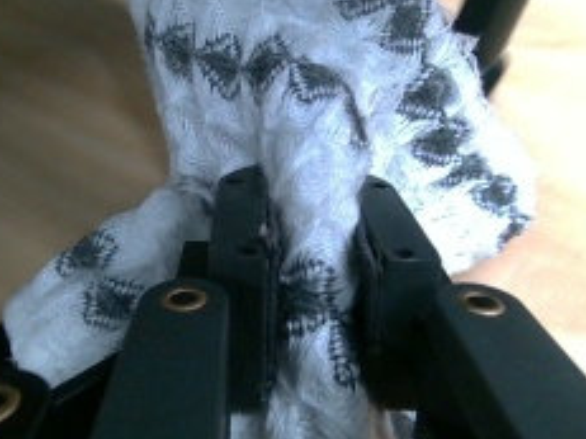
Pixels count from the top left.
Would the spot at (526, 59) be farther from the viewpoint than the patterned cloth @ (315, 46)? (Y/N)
Y.
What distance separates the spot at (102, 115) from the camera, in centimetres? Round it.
16
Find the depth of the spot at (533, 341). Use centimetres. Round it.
7
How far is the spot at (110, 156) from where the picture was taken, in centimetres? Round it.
15
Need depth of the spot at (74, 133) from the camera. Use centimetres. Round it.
15
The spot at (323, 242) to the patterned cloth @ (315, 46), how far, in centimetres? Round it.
4
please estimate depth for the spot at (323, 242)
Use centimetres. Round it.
9
